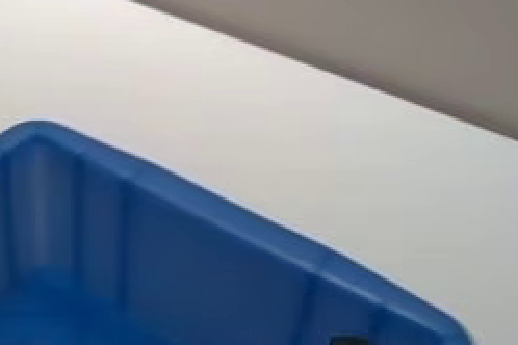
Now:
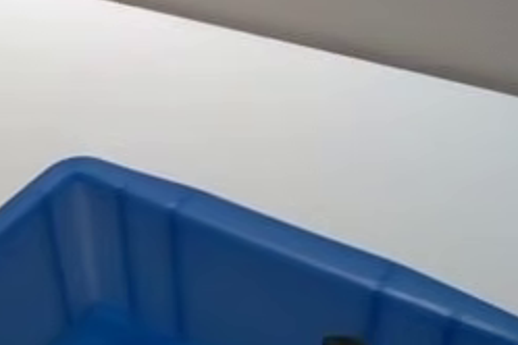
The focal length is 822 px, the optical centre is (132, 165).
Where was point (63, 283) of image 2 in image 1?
[11, 243]
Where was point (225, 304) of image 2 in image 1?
[168, 277]
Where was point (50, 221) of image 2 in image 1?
[7, 179]
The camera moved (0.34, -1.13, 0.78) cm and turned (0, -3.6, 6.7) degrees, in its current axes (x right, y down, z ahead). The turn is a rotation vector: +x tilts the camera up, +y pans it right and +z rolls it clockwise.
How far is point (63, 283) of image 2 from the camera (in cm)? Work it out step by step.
In image 1: (11, 243)
Lens distortion: small
With the camera's turn undone = (11, 243) rotated by (0, 3.6, -6.7) degrees = (73, 253)
Shift in y = 253 - 283 = -30 px
Pixels from centre = 253 - 165 = 88 px
Depth = (focal length * move down - pixels from centre * move ahead) / shift = (822 * (-1.13) - 88 * 0.78) / (-30) = (-928.86 - 68.64) / (-30) = -997.5 / (-30) = 33.2 cm
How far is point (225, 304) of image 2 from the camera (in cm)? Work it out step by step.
In image 1: (168, 277)
Lens distortion: small
With the camera's turn undone = (168, 277) rotated by (0, 3.6, -6.7) degrees = (233, 270)
Shift in y = 270 - 304 = -34 px
Pixels from centre = 270 - 165 = 105 px
Depth = (focal length * move down - pixels from centre * move ahead) / shift = (822 * (-1.13) - 105 * 0.78) / (-34) = (-928.86 - 81.9) / (-34) = -1010.76 / (-34) = 29.7 cm
